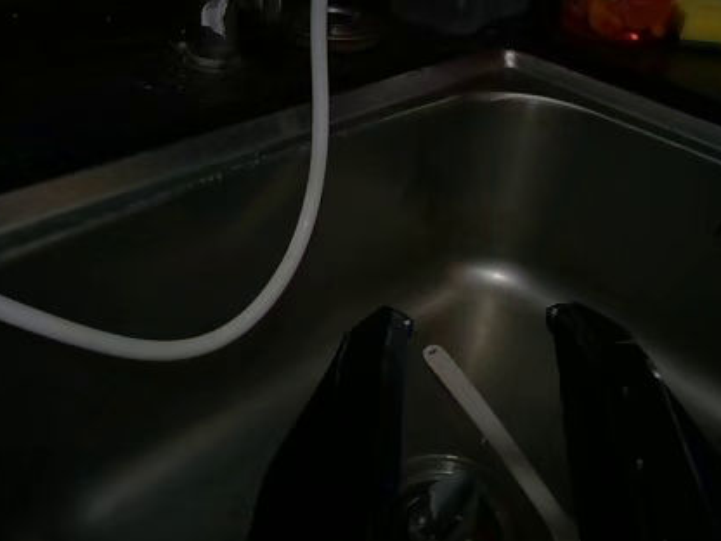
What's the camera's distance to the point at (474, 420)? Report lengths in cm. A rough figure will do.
51 centimeters
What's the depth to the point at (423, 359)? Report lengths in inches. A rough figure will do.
22 inches
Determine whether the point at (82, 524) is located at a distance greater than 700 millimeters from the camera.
no
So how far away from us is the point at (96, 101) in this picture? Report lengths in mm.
401 millimeters
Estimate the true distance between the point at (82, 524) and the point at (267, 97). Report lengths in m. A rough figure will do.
0.27 meters
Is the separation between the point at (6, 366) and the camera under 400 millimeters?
yes
